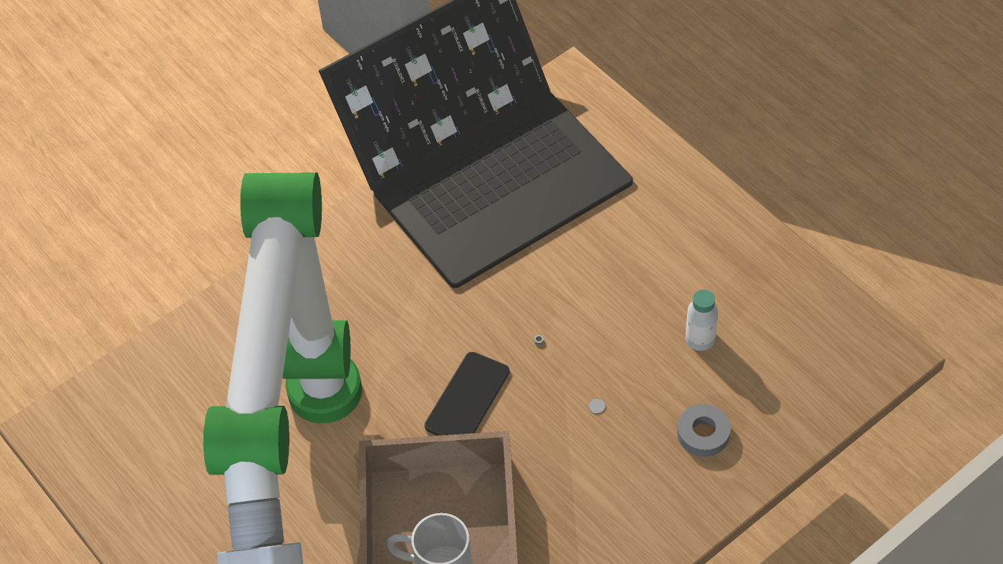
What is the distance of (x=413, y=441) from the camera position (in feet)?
7.695

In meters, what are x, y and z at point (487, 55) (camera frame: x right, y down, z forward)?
(-0.021, -0.346, 2.703)

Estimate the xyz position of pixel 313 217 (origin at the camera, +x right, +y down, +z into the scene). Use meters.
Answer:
(-0.223, -0.076, 2.096)

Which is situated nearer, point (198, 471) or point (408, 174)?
point (198, 471)

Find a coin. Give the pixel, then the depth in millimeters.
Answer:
[597, 406], 2450 millimeters

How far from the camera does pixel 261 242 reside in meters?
2.088

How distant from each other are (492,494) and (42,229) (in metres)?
1.608

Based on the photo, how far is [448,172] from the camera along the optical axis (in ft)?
8.802

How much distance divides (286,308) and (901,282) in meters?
1.735

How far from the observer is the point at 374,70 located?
262.4cm

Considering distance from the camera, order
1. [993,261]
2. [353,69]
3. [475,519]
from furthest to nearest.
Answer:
1. [993,261]
2. [353,69]
3. [475,519]

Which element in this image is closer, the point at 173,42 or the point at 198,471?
the point at 198,471

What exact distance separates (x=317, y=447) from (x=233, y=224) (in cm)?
126.8

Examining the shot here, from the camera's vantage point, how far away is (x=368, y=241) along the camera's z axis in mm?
2630

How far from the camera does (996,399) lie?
10.858 feet

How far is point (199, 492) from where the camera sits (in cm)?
240.0

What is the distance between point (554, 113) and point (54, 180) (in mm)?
1400

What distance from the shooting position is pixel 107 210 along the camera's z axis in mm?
3650
